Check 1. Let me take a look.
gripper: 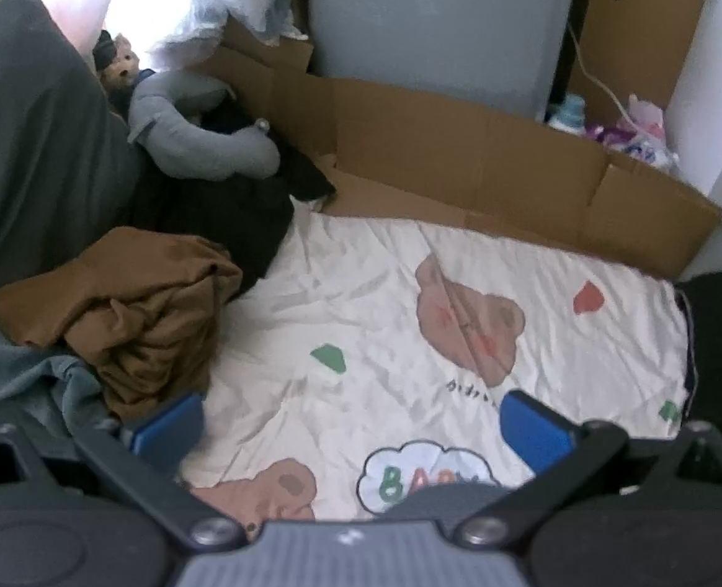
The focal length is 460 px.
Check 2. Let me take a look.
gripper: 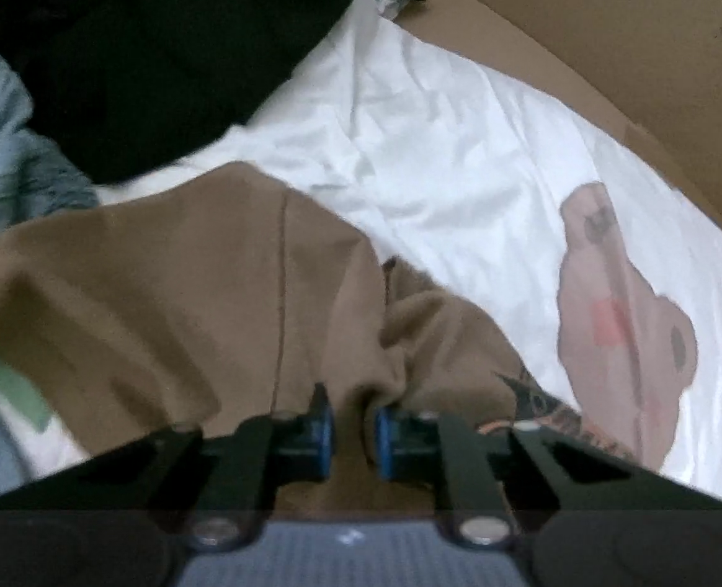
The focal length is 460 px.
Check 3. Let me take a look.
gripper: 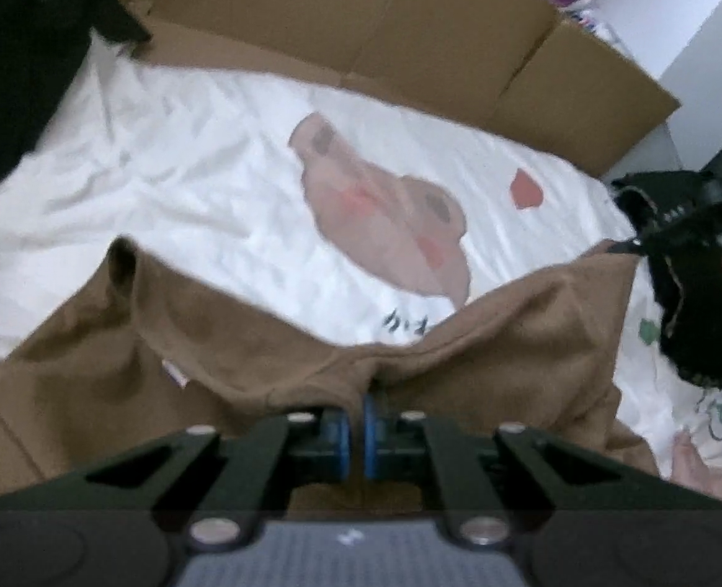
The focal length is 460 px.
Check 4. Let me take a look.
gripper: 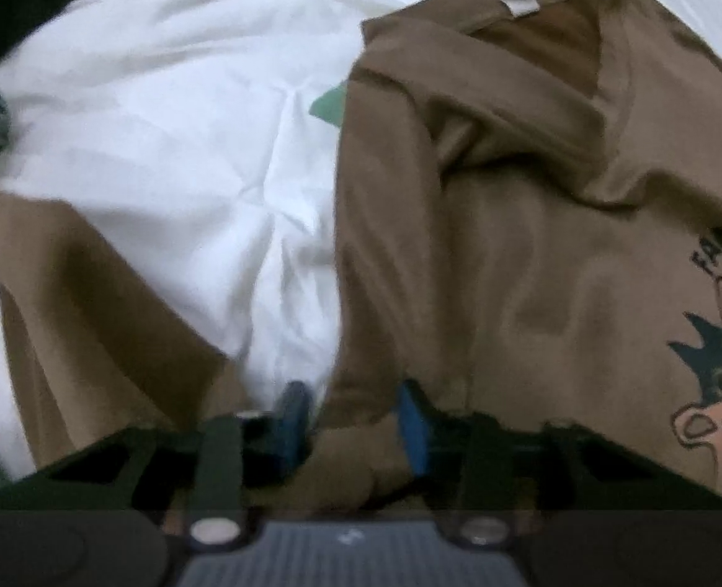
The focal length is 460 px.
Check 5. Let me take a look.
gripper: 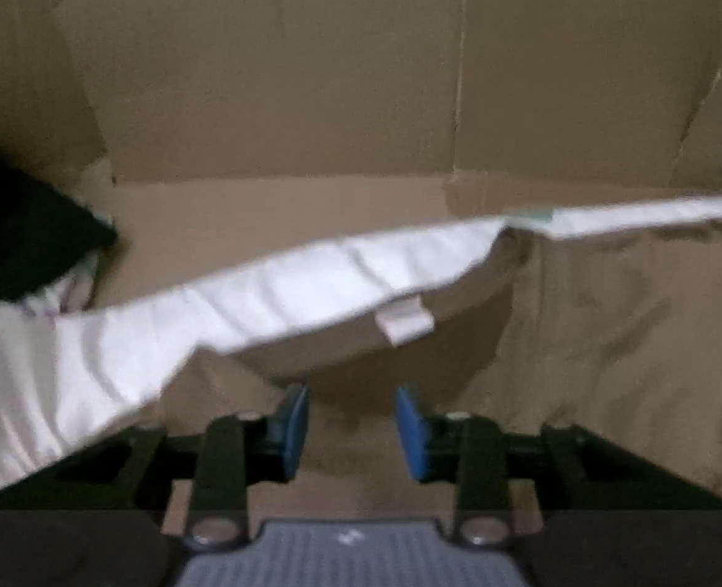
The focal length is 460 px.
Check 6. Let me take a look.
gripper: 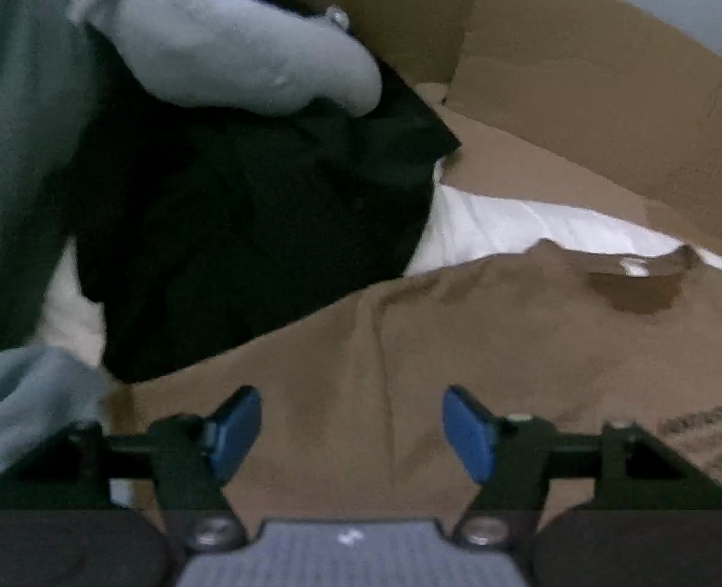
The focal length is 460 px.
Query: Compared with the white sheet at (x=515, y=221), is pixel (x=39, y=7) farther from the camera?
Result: No
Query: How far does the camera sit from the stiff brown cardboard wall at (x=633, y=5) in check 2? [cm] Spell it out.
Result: Thirty-five centimetres
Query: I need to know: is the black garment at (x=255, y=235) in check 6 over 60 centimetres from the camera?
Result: No
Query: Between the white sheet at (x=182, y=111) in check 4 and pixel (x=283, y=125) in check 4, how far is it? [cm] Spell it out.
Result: Four centimetres
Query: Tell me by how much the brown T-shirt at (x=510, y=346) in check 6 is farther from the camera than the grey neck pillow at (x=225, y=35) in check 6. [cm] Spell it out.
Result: Eight centimetres
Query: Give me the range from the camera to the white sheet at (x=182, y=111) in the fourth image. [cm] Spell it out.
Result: Fifteen centimetres
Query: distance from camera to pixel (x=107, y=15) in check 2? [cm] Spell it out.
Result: Twenty centimetres
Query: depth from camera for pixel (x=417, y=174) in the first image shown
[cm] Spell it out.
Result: Eighty-five centimetres
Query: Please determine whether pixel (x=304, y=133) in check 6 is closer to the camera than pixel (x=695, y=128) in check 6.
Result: Yes
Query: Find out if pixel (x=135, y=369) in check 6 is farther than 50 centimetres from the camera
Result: No
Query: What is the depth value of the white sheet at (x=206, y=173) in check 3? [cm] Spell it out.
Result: Thirty-three centimetres
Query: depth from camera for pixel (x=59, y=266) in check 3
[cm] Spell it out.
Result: Twenty-four centimetres
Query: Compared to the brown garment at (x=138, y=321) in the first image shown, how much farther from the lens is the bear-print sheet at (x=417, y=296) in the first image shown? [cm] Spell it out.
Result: Twenty-one centimetres
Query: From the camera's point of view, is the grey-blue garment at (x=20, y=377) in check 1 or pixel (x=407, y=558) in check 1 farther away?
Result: The grey-blue garment at (x=20, y=377) in check 1
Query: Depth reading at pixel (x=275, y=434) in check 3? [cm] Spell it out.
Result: Nine centimetres
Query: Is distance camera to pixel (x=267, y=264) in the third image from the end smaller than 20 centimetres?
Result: Yes
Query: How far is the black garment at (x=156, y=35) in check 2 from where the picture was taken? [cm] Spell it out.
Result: Twenty-one centimetres
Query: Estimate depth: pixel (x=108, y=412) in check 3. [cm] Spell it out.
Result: Twenty-one centimetres
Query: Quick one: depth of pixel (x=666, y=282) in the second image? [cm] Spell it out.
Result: Thirty-five centimetres
